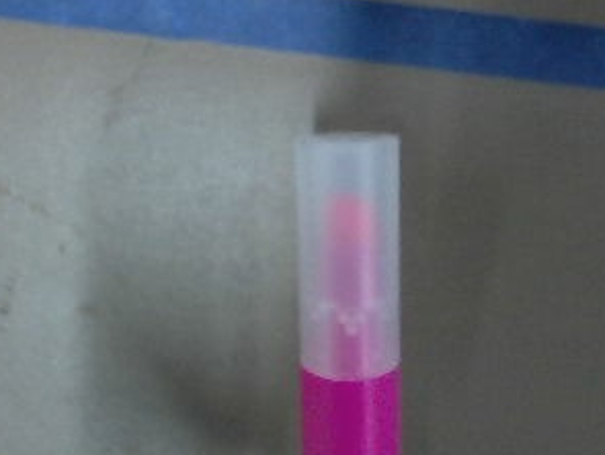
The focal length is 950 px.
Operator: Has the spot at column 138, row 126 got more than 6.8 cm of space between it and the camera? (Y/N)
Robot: Y
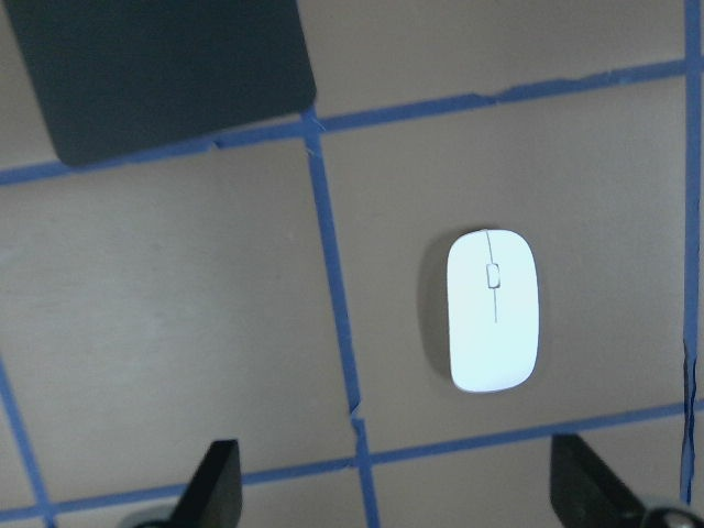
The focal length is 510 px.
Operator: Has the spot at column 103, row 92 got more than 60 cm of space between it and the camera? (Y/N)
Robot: N
